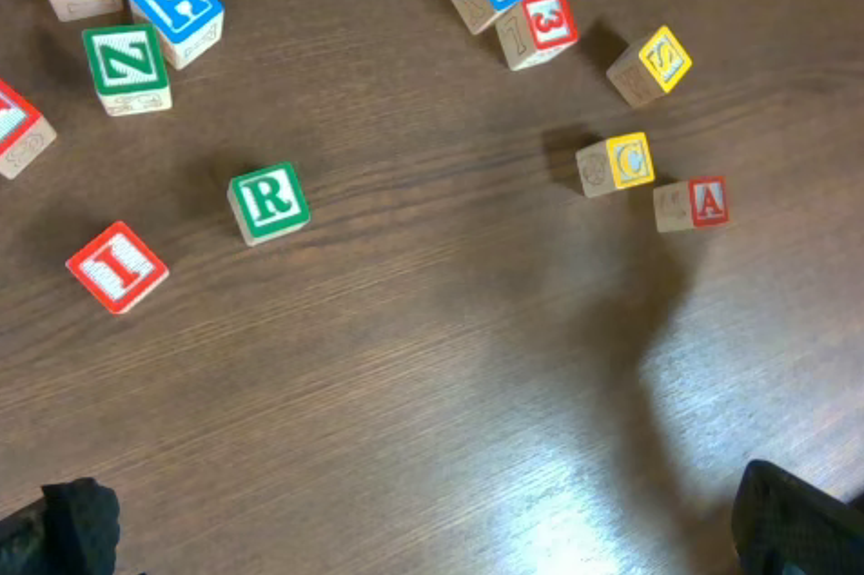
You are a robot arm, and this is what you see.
how far forward along the gripper's pointing direction is the red-lettered cube at column 118, row 269 relative to the finger tips
(in centimeters) Number only.
Answer: 16.5
gripper to the red-lettered cube at column 118, row 269: go left or go right?
Answer: left
